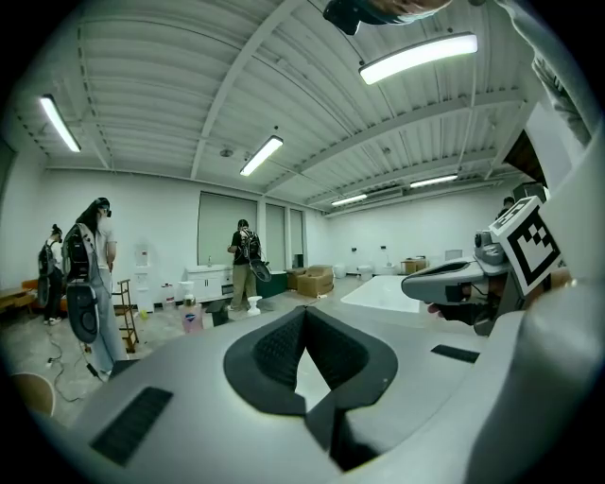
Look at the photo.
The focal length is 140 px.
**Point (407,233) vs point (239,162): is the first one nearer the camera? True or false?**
False

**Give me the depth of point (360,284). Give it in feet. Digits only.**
13.5

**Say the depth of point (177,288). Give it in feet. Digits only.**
7.5

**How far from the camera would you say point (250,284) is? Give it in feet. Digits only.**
8.4

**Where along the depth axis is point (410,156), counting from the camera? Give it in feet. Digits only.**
7.8

